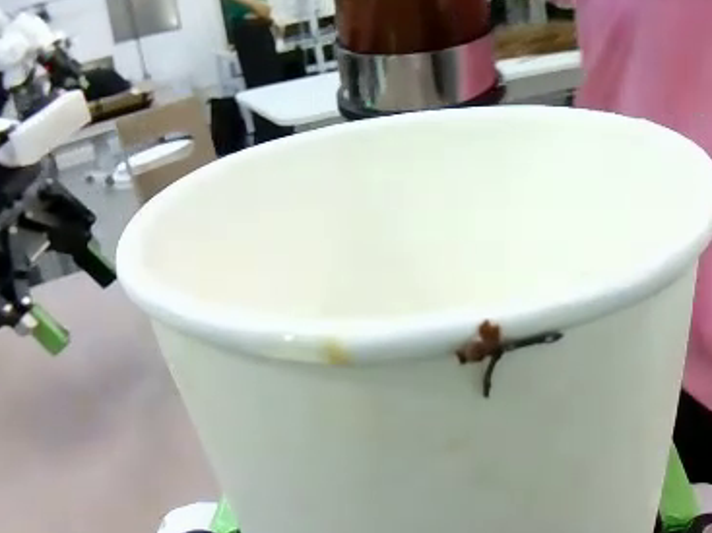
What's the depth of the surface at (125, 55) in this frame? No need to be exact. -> It's 5782 mm away.
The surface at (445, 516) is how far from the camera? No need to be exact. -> Roughly 73 mm.
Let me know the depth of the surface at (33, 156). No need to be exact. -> Its depth is about 444 mm.
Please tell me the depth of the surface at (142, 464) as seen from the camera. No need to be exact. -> That's 500 mm.
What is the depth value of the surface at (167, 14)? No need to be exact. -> It's roughly 5836 mm from the lens.
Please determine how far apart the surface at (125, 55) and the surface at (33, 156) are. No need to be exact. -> 5907 mm or so.
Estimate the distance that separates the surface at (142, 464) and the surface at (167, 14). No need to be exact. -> Somewhere around 6031 mm.
